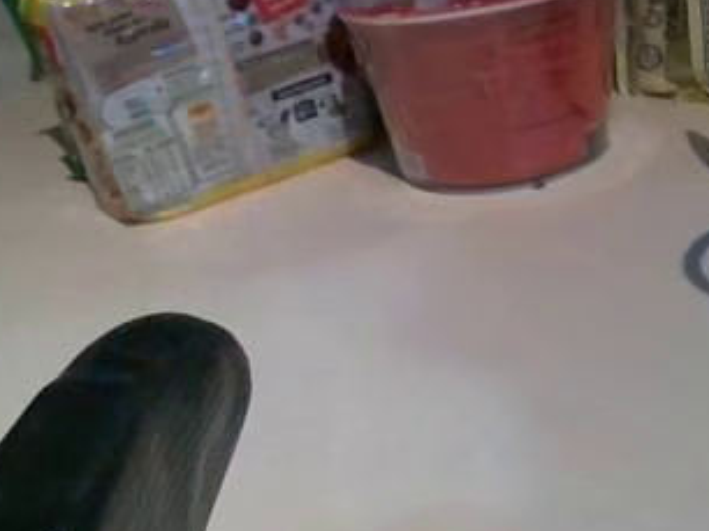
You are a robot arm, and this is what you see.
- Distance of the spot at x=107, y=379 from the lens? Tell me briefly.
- 8.2 cm, roughly.
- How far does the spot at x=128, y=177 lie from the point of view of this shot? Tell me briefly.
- Close to 46.1 cm.
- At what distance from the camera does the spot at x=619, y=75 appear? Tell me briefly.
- Roughly 49.8 cm.
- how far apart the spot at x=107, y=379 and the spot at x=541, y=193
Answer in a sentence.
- That's roughly 34.1 cm.
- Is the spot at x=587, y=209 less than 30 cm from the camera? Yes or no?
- No
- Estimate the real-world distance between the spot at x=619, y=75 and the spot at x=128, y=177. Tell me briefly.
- Somewhere around 26.0 cm.
